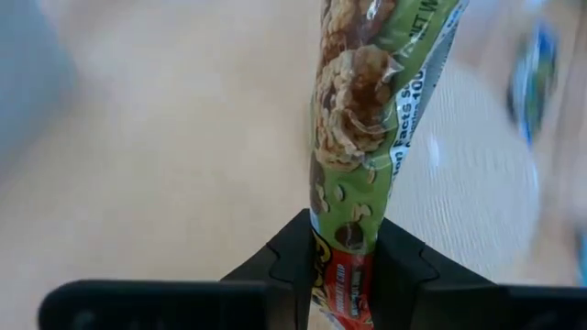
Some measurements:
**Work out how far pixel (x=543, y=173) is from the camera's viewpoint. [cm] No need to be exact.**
Close to 28 cm.

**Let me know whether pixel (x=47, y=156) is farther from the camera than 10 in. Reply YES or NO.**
NO.

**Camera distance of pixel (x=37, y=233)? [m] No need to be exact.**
Depth: 0.17 m.

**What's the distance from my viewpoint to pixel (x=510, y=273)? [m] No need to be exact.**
Depth: 0.23 m.

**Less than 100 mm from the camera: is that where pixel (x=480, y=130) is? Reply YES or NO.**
NO.

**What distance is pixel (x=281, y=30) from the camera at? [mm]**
Roughly 265 mm.

